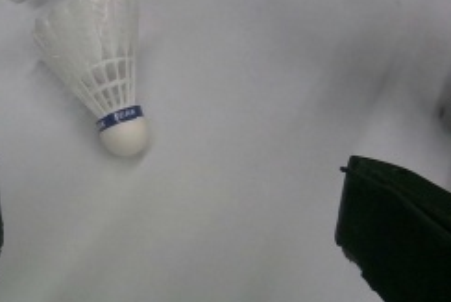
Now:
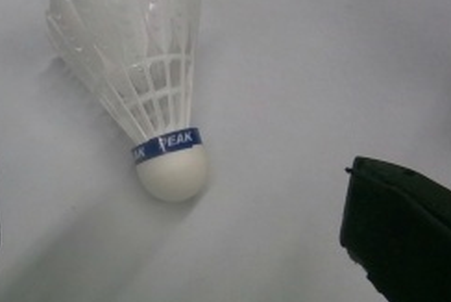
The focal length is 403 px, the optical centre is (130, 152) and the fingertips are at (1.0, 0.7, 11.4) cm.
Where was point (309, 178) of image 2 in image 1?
[224, 138]
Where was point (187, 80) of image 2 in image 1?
[131, 74]
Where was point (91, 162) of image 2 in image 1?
[68, 133]
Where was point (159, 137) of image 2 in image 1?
[114, 113]
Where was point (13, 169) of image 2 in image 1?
[9, 144]
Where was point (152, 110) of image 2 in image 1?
[108, 95]
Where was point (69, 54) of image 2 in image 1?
[49, 59]
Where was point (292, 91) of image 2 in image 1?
[213, 76]
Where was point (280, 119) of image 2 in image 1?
[203, 96]
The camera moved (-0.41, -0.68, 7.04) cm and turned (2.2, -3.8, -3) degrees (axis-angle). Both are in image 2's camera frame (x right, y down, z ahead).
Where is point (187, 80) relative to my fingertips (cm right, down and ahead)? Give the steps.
In image 1: (131, 74)
Lens distortion: small
With the camera's turn undone = (131, 74) rotated by (-2.2, 3.8, 3) degrees = (161, 91)
Shift in x = 161 - 187 = -26 px
Pixels from centre = 161 - 130 = 31 px
Depth = (focal length × move right - pixels from centre × move ahead) / shift = (403 × (-0.41) - 31 × 7.04) / (-26) = (-165.23 - 218.24) / (-26) = -383.47 / (-26) = 14.7 cm
Right of the camera = (x - centre x) × depth / focal length = (187 - 130) × 14.7 / 403 = 2.1 cm
Down from the camera = (y - centre y) × depth / focal length = (80 - 152) × 14.7 / 403 = -2.6 cm
From the fingertips = (right, down, depth) - fingertips = (2.1, -2.6, 14.7) - (1.0, 0.7, 11.4) = (1.1, -3.3, 3.3) cm
Is that point where the fingertips would close? no
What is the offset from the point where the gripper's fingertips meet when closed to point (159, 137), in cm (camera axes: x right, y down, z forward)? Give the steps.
In image 1: (114, 113)
Lens distortion: small
With the camera's turn undone = (114, 113) rotated by (-2.2, 3.8, 3) degrees = (142, 128)
Shift in x = 142 - 159 = -17 px
Pixels from centre = 142 - 130 = 12 px
Depth = (focal length × move right - pixels from centre × move ahead) / shift = (403 × (-0.41) - 12 × 7.04) / (-17) = (-165.23 - 84.48) / (-17) = -249.71 / (-17) = 14.7 cm
Right of the camera = (x - centre x) × depth / focal length = (159 - 130) × 14.7 / 403 = 1.1 cm
Down from the camera = (y - centre y) × depth / focal length = (137 - 152) × 14.7 / 403 = -0.5 cm
From the fingertips = (right, down, depth) - fingertips = (1.1, -0.5, 14.7) - (1.0, 0.7, 11.4) = (0.1, -1.2, 3.3) cm
Is that point where the fingertips would close? no
